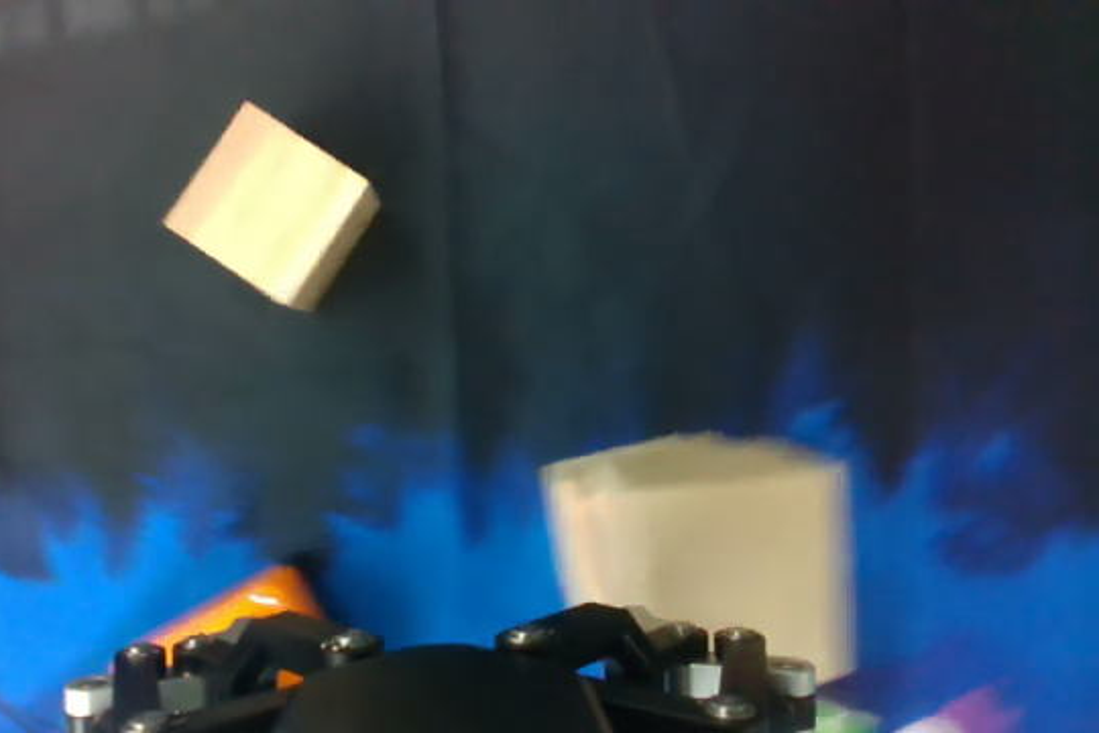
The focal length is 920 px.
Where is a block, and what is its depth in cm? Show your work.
Pixel: (275, 206)
Edges: (233, 272), (316, 147)
Size in pixels = sqrt((316 - 233)**2 + (272 - 147)**2) = 150 px
Physical size ~ 6.1 cm
Depth = focal length * physical size / size in pixels = 920 * 6.1 / 150 = 37.4 cm
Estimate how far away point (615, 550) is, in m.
0.27
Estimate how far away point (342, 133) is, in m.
0.43
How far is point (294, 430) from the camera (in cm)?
43.6
